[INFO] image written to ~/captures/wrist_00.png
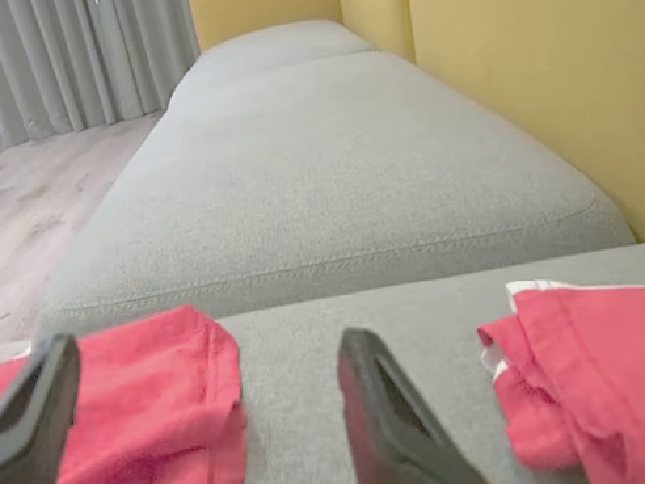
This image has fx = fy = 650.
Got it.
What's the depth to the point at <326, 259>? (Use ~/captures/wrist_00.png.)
approximately 58 centimeters
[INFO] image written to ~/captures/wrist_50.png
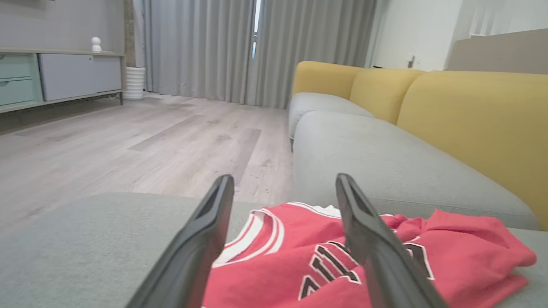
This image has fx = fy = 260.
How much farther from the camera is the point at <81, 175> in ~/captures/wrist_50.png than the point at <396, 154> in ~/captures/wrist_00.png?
48 centimeters
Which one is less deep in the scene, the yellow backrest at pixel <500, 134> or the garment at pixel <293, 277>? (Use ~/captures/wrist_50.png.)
the garment
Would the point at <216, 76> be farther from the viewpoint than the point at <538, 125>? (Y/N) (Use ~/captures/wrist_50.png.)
Y
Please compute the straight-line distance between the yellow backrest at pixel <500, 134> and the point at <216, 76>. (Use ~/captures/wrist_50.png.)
approximately 332 centimeters
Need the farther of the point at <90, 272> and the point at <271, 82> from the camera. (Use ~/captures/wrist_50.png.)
the point at <271, 82>
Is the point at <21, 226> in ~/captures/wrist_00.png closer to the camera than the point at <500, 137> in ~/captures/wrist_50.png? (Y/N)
N
